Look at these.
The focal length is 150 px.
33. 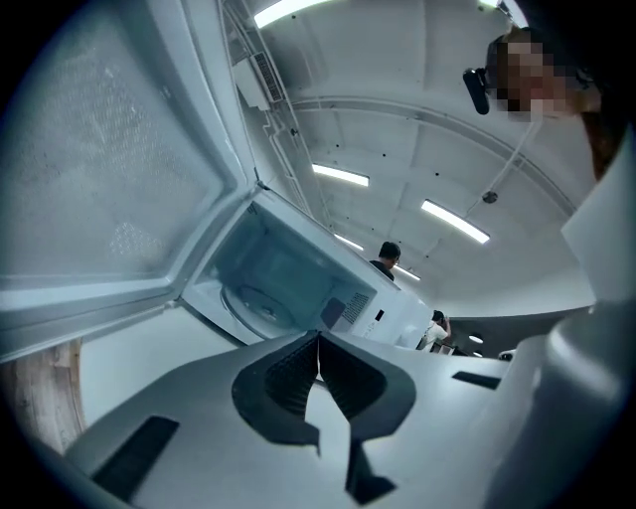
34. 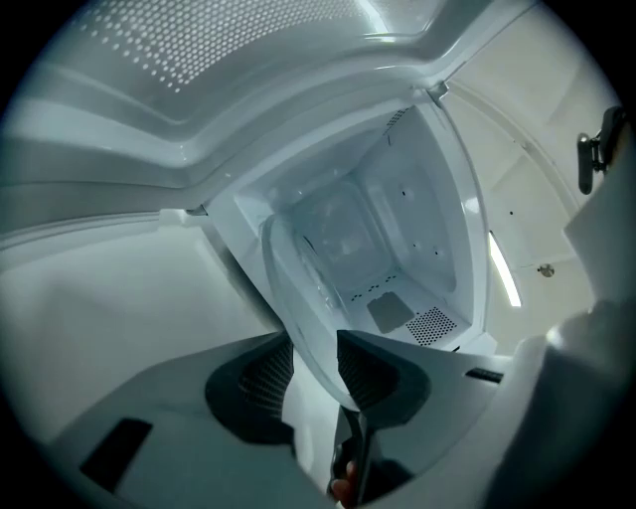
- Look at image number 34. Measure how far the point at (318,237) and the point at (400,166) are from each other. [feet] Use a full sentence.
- The distance from the point at (318,237) to the point at (400,166) is 0.8 feet.
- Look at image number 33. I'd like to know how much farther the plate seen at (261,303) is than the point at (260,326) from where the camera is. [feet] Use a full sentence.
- The additional distance from the camera to the plate seen at (261,303), beyond the point at (260,326), is 0.4 feet.
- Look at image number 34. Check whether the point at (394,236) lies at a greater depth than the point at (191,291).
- yes
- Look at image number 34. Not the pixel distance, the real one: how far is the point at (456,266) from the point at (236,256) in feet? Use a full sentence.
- The direct distance between the point at (456,266) and the point at (236,256) works out to 0.8 feet.
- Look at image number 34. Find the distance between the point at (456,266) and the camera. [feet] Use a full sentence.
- The point at (456,266) sits 0.5 feet from the camera.
